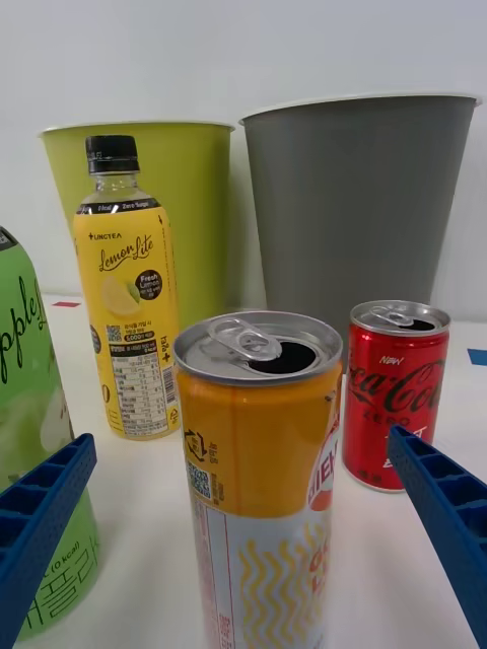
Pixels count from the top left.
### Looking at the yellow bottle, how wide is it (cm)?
approx. 6 cm

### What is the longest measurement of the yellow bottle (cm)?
approx. 21 cm

